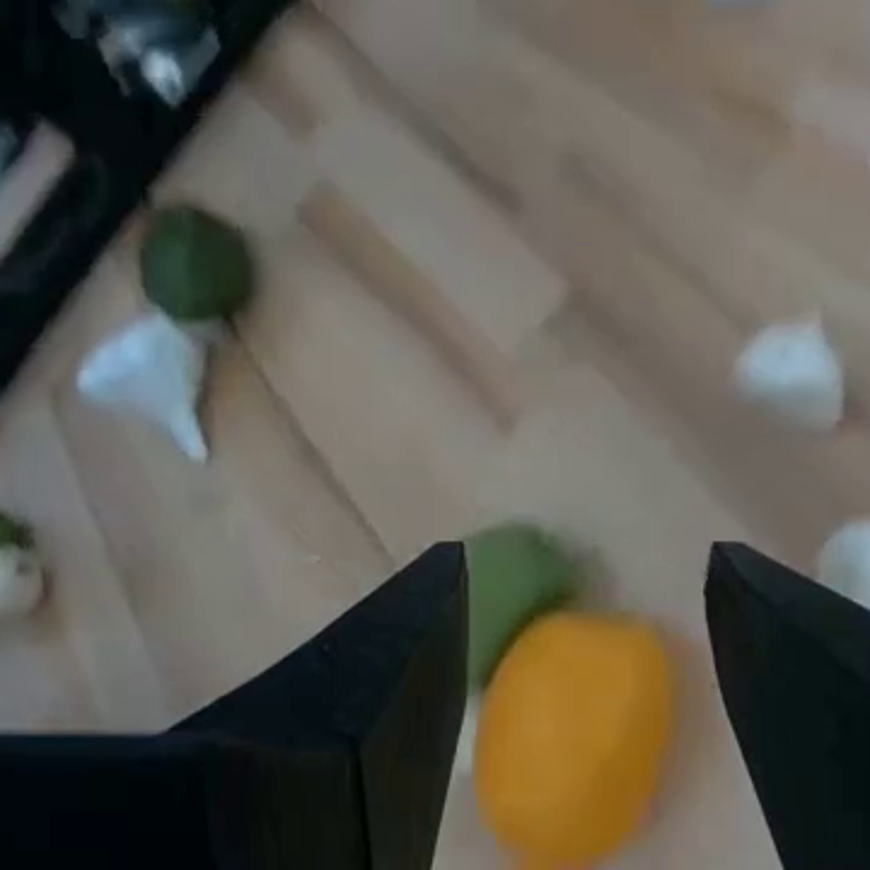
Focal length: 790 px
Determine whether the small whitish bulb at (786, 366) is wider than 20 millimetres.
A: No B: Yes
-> B
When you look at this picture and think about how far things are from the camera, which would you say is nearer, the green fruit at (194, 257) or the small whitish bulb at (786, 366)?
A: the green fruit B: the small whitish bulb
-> B
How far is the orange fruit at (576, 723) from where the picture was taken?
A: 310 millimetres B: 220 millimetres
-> B
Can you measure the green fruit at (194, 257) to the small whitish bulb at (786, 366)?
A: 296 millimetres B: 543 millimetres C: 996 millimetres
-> A
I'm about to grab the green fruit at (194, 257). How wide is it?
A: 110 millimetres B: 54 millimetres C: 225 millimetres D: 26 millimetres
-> B
